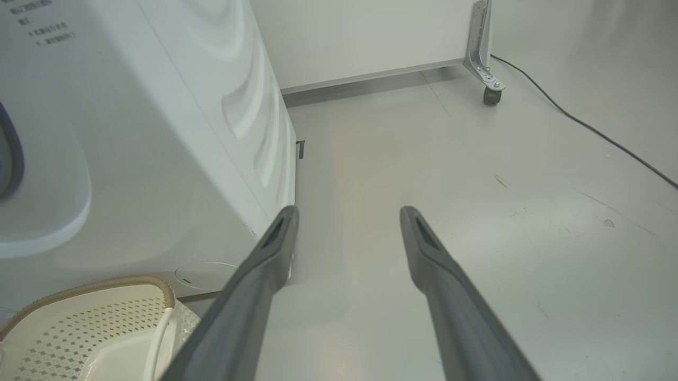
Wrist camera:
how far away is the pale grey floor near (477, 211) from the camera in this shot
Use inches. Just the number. 18.6
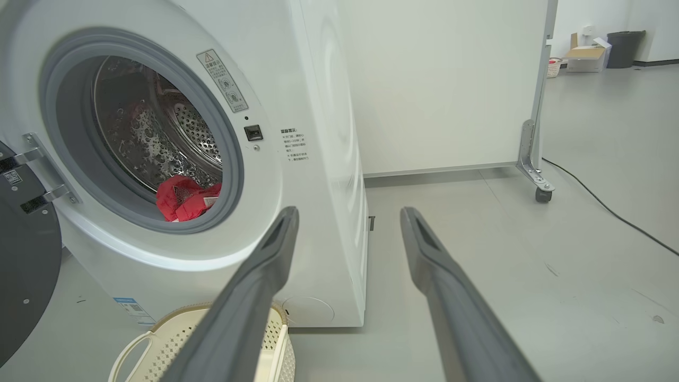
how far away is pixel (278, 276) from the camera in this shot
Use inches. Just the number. 3.1
